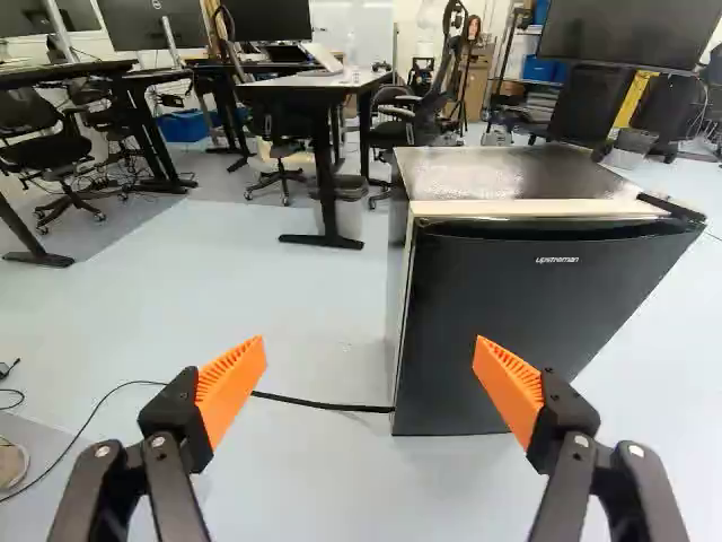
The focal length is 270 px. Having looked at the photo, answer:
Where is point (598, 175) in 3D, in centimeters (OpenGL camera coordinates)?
(46.6, 22.1, -54.7)

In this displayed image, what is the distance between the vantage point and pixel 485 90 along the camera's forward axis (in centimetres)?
429.7

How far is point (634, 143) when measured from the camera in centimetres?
299.2

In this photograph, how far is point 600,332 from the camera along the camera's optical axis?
56.3cm

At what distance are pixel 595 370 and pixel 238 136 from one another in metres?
3.589

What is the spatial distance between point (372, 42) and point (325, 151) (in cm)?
395.4

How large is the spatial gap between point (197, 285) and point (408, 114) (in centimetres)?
150.1

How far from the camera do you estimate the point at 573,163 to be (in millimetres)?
598

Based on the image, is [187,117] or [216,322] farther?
[187,117]

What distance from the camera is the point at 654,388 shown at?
1.002 meters

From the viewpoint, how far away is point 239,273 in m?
1.568

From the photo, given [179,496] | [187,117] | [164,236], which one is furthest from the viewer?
[187,117]

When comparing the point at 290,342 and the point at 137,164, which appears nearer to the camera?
the point at 290,342

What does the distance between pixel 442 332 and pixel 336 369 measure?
664 mm

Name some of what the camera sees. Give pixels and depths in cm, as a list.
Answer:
- mini-fridge [609,283]: 47.0 cm
- fridge door [508,328]: 53.9 cm

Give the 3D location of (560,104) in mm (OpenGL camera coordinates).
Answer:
(2344, 2229, -3304)

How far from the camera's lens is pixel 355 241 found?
171.8 centimetres

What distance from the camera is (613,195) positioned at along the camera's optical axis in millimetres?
471
